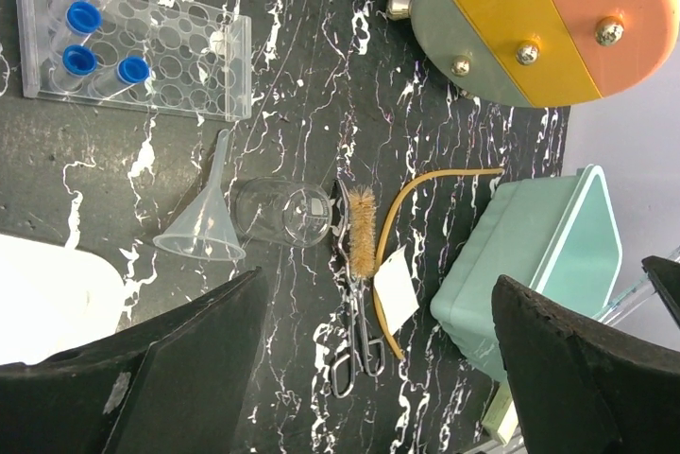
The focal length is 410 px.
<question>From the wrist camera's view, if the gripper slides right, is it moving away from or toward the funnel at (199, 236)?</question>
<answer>away from</answer>
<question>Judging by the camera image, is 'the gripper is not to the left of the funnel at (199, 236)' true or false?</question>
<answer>true</answer>
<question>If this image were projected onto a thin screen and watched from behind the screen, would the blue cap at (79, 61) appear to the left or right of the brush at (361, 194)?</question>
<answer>right</answer>
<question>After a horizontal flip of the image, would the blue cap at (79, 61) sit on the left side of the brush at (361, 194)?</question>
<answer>no</answer>
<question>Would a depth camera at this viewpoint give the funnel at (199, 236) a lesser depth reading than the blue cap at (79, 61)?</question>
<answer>no</answer>
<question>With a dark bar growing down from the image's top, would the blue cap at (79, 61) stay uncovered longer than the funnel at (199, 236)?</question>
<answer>no</answer>
